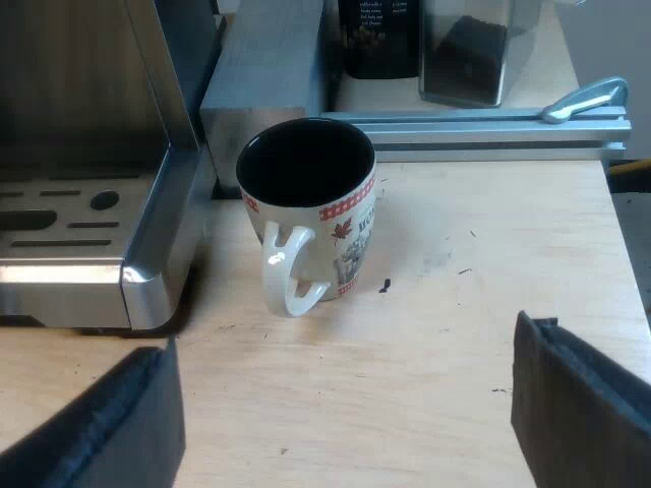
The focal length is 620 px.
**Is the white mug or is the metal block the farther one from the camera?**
The metal block.

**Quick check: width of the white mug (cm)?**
~7.4 centimetres.

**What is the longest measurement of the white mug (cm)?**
~11.8 centimetres.

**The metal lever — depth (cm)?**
~48.2 centimetres.

